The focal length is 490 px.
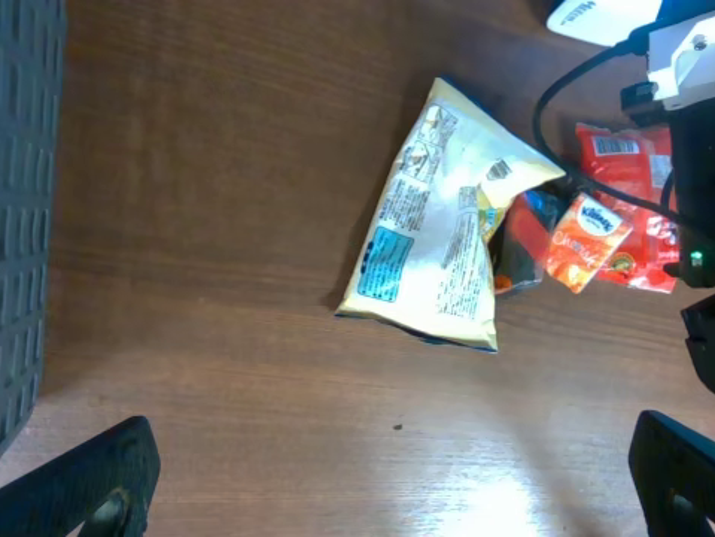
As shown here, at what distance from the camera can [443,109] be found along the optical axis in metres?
0.393

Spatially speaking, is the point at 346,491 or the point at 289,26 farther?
the point at 346,491

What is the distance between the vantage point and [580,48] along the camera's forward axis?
0.444m

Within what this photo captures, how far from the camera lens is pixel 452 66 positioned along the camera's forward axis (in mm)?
423

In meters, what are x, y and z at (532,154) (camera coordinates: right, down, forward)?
(0.136, -0.088, 0.364)

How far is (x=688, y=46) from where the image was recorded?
8.70 inches

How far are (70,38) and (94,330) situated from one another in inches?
8.51

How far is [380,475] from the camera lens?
0.440 meters

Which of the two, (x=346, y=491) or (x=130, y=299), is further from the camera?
(x=346, y=491)

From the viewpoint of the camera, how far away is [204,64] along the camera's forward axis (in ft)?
1.267

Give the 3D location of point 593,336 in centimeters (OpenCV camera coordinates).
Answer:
(24.1, 6.9, 47.3)

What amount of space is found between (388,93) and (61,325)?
317mm

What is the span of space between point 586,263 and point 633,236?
64 mm

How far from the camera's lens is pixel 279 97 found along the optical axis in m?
0.398

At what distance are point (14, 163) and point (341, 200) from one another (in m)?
0.221

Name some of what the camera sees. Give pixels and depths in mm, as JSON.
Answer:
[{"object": "red packet", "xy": [636, 220], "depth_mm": 429}]

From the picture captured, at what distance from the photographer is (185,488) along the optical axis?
16.06 inches

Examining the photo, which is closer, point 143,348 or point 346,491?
point 143,348
